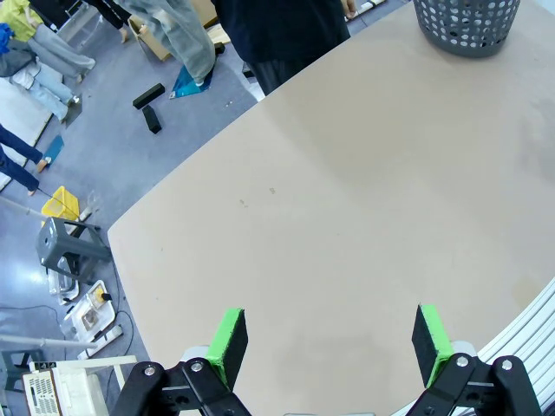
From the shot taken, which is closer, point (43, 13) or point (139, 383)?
point (139, 383)

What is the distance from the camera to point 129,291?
587mm

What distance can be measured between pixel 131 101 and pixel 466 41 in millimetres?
2423

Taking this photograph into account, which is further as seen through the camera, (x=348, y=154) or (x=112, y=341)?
(x=112, y=341)

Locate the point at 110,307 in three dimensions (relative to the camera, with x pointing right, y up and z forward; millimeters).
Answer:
(-1011, -581, 1662)

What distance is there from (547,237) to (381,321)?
0.964 feet

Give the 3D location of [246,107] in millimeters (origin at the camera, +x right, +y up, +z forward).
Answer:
(-176, 607, 1761)

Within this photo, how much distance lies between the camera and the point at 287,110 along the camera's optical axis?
1.892ft

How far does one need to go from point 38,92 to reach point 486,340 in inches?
134.77

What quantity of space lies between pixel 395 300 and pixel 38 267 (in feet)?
9.235

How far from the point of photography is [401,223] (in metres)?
0.443

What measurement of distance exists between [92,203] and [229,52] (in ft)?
4.851

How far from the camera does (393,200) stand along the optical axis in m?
0.457

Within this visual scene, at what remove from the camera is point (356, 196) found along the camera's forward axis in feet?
1.575

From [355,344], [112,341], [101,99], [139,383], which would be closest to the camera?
[139,383]

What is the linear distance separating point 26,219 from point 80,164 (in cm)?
98.9

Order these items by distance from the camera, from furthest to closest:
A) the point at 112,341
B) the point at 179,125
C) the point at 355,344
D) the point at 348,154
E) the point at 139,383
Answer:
1. the point at 179,125
2. the point at 112,341
3. the point at 348,154
4. the point at 355,344
5. the point at 139,383

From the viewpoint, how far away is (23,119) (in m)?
2.506

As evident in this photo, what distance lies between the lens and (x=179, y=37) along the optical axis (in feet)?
5.392

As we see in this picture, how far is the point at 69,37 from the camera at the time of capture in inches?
125.03

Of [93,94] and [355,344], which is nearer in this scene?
[355,344]

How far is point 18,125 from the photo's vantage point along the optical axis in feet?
8.143

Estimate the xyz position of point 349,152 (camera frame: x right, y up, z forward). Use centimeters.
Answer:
(12.2, 9.9, 50.7)
